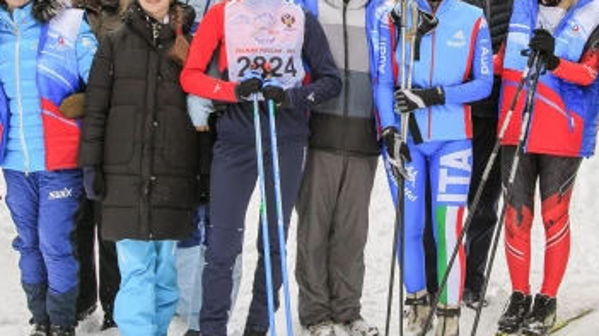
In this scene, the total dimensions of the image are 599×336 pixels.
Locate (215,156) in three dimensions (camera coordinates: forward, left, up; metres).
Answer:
(3.66, 0.43, 0.06)

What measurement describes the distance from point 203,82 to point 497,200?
2.06 metres

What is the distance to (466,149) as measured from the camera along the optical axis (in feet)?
12.3

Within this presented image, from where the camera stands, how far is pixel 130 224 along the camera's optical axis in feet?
11.9

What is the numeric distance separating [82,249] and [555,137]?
288 centimetres

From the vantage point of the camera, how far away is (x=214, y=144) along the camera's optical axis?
3.76 metres

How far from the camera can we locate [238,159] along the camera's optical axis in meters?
3.62

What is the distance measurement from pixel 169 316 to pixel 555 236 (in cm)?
221

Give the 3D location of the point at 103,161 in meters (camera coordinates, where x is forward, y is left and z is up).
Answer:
(3.66, 0.99, 0.04)

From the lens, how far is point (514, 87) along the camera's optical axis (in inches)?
150

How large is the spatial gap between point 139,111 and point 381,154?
1371mm

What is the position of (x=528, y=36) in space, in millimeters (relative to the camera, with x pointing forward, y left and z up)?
(3768, -1283, 738)

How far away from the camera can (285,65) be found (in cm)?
366

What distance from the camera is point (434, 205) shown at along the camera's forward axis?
3754mm

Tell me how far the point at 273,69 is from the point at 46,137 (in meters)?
1.25

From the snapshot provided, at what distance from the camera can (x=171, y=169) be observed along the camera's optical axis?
367 centimetres

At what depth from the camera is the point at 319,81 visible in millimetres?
3600

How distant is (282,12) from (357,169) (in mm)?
987
